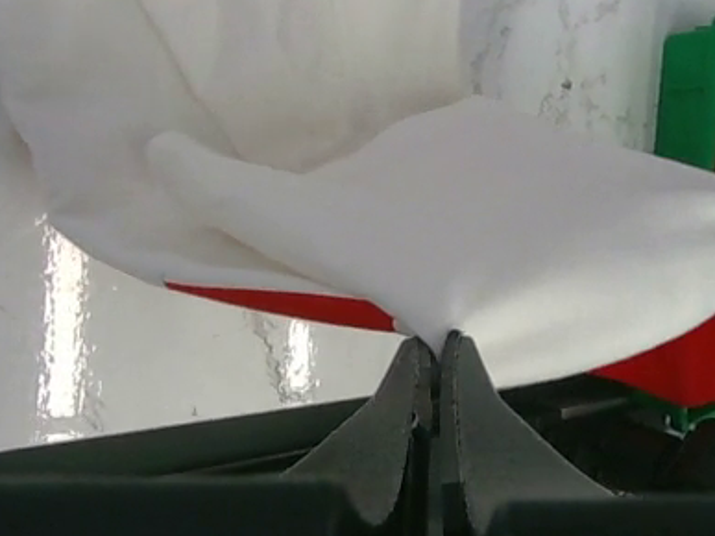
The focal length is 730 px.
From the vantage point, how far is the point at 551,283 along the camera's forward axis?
17.6 cm

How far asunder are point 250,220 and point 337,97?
0.698ft

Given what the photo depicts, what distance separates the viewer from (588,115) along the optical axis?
0.57 m

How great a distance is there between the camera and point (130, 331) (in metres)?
0.37

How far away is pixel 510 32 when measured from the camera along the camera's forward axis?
49.8 centimetres

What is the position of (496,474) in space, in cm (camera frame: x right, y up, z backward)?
(1.5, -2.2, -7.8)

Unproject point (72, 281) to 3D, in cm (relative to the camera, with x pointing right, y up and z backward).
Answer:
(-12.9, -0.6, -34.8)

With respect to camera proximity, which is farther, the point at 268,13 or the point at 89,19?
the point at 268,13

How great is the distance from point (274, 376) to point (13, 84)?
0.651 ft

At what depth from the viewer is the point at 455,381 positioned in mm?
111

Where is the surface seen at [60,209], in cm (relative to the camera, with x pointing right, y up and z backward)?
(-12.7, 2.5, -32.8)

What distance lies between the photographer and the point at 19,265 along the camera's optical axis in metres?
0.33

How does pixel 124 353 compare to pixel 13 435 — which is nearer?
pixel 13 435

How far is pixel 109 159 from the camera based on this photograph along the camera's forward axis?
0.33 metres

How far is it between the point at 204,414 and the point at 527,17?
346 millimetres

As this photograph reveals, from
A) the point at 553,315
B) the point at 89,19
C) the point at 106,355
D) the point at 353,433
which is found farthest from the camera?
the point at 106,355

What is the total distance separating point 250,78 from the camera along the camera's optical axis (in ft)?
1.25

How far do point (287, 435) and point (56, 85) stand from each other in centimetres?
22.6

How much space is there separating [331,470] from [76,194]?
0.28 m

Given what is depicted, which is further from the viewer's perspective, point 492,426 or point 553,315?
point 553,315

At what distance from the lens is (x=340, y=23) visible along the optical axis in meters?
0.41

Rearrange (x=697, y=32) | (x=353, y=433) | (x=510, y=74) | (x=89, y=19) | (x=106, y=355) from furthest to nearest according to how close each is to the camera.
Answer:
(x=697, y=32) > (x=510, y=74) > (x=106, y=355) > (x=89, y=19) > (x=353, y=433)

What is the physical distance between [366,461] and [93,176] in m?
0.28
